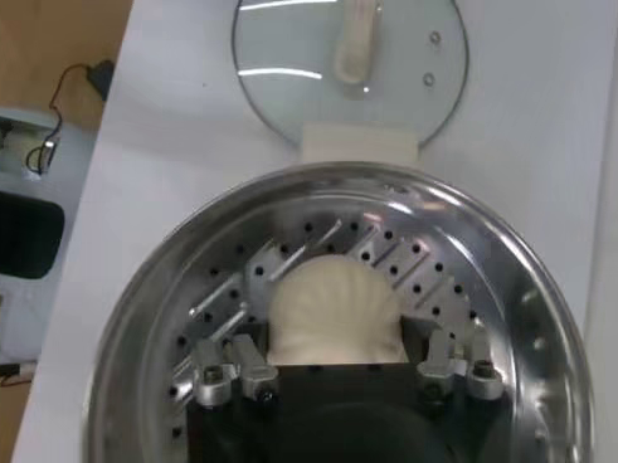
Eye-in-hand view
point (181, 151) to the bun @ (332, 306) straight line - 0.313 meters
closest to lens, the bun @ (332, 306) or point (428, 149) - The bun @ (332, 306)
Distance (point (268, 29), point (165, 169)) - 0.205 meters
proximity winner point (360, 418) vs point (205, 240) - Point (360, 418)
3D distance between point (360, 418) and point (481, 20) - 0.549 meters
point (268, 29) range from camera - 0.496 meters
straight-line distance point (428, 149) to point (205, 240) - 0.314 meters
